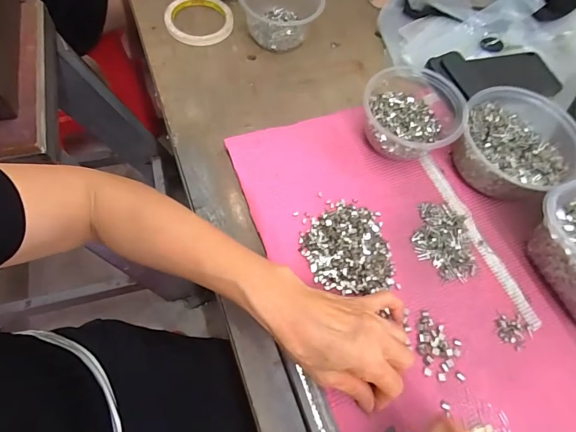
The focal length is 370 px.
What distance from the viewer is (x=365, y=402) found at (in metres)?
0.32

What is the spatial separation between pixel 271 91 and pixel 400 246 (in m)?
0.26

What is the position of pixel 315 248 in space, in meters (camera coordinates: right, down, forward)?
(0.028, 0.034, 0.390)

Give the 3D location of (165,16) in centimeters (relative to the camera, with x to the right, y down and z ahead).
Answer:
(-17.6, -28.6, 50.7)

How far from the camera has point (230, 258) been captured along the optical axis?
1.024ft

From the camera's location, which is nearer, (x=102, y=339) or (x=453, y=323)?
(x=453, y=323)

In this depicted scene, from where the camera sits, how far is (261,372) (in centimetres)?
35.0

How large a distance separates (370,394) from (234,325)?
13.7cm

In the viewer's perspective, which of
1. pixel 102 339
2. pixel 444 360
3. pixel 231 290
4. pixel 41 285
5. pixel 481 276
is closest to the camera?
pixel 231 290

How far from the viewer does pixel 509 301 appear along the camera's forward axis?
0.40 m

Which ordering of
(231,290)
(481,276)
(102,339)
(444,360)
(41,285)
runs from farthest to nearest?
(41,285), (102,339), (481,276), (444,360), (231,290)

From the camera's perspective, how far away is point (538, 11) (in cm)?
58.0

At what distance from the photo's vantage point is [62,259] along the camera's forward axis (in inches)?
38.04

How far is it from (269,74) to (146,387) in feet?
1.61

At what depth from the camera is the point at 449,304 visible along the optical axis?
387mm

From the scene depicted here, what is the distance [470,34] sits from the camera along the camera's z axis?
564mm

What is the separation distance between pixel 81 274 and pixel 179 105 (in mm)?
743

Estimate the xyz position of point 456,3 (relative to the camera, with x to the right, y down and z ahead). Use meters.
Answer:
(0.256, -0.324, 0.562)

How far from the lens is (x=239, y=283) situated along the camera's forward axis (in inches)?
11.87

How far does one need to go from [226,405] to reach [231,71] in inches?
19.34

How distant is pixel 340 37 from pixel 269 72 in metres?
0.14

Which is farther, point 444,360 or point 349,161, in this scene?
point 349,161

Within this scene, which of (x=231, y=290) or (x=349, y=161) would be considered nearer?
(x=231, y=290)
